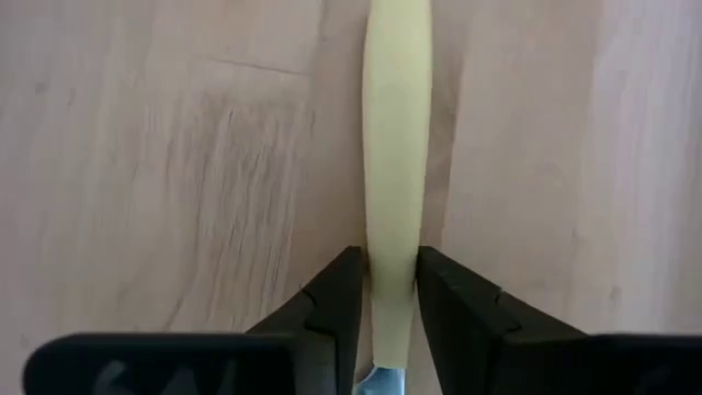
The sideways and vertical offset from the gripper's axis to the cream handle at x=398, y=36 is 0.2 cm right and 6.3 cm up.
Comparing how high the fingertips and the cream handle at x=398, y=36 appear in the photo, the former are lower.
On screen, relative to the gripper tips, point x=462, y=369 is lower.
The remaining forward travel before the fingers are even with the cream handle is 0.7 cm.
